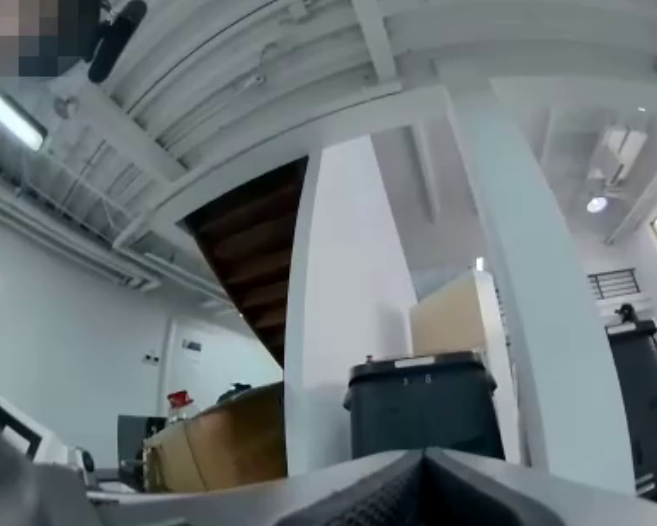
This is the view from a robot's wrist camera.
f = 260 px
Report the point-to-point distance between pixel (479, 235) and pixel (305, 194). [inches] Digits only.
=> 219.2
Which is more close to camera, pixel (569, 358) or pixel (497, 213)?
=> pixel (569, 358)
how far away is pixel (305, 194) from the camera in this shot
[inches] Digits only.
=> 58.6
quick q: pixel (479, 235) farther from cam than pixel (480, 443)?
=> Yes
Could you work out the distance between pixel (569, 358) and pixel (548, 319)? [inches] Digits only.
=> 4.2
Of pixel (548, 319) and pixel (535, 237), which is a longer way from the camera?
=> pixel (535, 237)
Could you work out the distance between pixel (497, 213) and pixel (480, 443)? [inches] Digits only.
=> 29.4
